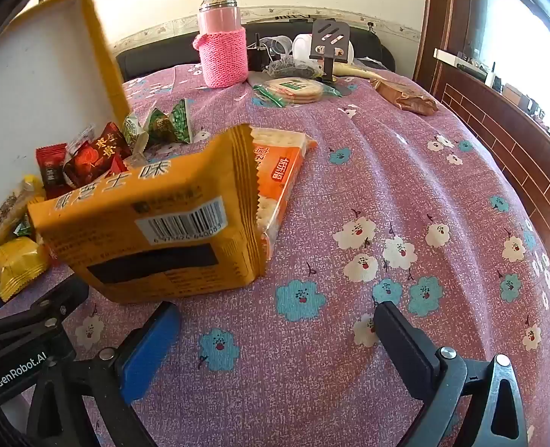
**Question:** Is the separation between the orange biscuit packet at [155, 225] and the camera under 4.5 in? Format: JSON
**Answer:** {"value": true}

**Question:** So how far away from us is the surface at [422, 370] in this picture? Use inches. Format: JSON
**Answer:** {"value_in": 2}

**Question:** How far off is the knitted sleeve at [222, 48] from whoever took this picture? Use inches. Format: JSON
**Answer:** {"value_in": 11}

**Question:** Checking: how far is the surface at [141, 123] from my camera right now? Use inches. Format: JSON
**Answer:** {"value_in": 10}

**Question:** how far away is the flowered purple tablecloth at [402, 188] from the camera in this shot
Use inches. Format: JSON
**Answer:** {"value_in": 6}

**Question:** how far is the knitted sleeve at [222, 48] from the orange biscuit packet at [155, 225] in real life
Use inches. Format: JSON
**Answer:** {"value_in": 14}

